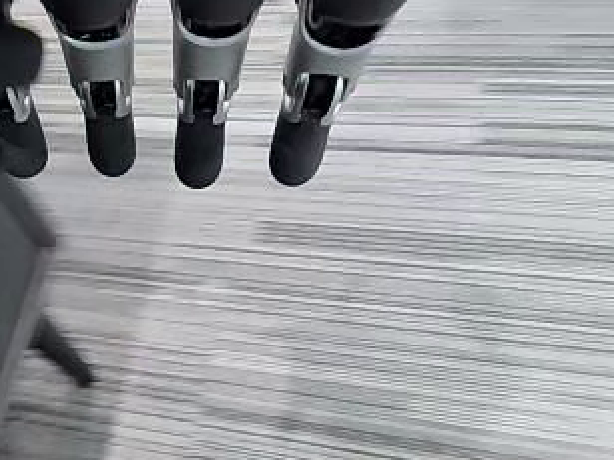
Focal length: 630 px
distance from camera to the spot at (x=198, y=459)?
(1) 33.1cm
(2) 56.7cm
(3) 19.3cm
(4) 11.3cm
(2)

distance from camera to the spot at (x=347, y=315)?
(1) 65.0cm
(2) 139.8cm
(1)

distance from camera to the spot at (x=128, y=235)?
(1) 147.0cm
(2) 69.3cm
(2)

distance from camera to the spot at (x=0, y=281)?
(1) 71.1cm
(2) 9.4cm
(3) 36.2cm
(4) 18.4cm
(3)

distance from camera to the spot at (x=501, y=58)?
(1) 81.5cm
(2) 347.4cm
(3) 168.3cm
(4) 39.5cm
(1)

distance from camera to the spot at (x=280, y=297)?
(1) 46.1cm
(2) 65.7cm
(2)

